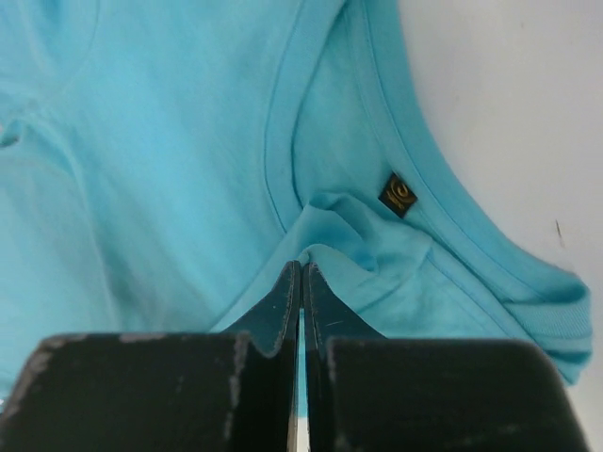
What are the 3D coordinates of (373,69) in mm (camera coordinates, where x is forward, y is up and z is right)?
(162, 71, 31)

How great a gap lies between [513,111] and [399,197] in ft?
0.191

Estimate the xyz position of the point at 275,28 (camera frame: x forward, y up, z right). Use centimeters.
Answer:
(17.0, 9.4, -1.4)

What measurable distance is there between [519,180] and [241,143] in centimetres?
13.8

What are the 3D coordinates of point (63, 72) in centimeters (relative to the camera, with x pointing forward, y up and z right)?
(24.1, 10.5, -16.2)

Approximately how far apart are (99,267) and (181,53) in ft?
0.614

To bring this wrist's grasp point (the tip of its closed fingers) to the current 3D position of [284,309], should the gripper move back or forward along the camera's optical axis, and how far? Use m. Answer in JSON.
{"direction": "back", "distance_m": 0.057}

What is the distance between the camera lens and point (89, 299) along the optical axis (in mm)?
313

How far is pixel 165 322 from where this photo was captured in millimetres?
281

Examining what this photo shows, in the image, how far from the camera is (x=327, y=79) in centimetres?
17.2

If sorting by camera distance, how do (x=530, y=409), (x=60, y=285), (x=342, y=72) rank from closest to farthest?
(x=530, y=409) < (x=342, y=72) < (x=60, y=285)

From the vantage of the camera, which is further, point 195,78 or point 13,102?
point 13,102

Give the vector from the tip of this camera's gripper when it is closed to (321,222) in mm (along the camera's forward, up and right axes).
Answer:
(42, 20, 10)

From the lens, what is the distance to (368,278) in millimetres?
182

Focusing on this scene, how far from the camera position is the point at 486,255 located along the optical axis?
16.7 cm

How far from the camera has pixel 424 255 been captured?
17.4cm

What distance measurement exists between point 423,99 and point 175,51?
136 mm

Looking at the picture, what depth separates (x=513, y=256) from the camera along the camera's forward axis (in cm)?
16.5

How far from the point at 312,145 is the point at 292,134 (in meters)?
0.012

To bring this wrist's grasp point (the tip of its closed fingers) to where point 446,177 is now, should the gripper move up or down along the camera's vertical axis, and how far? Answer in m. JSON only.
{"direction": "up", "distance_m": 0.040}

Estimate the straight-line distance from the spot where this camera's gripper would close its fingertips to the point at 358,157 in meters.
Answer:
0.065

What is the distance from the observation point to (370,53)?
16.0 centimetres

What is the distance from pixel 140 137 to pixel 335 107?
0.131m

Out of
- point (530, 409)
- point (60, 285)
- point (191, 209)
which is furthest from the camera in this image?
point (60, 285)

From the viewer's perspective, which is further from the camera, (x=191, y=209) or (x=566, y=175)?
(x=191, y=209)

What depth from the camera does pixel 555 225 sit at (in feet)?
0.510
